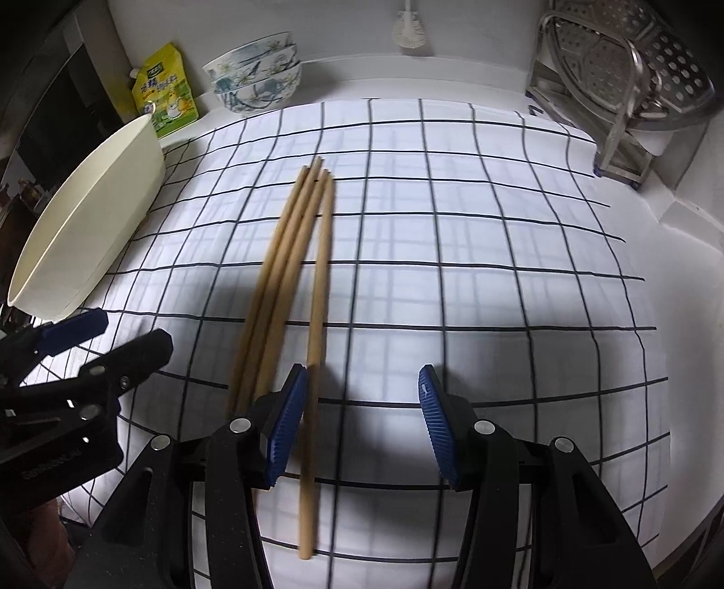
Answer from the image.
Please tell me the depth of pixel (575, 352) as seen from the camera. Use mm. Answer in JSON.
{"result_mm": 120}

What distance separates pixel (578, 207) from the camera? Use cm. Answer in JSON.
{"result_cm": 16.4}

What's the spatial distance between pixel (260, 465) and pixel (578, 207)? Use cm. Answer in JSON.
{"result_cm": 25.7}

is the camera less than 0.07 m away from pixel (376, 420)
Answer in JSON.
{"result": false}

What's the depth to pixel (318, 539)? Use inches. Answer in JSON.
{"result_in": 3.7}

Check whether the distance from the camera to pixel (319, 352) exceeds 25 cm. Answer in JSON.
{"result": false}

